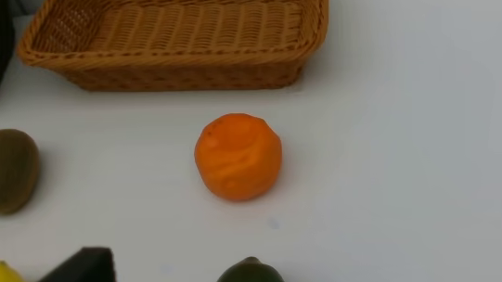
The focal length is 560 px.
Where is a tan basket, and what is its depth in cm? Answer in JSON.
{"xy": [316, 6], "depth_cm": 53.3}
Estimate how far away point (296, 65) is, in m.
0.518
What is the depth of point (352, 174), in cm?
47.3
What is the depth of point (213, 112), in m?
0.541
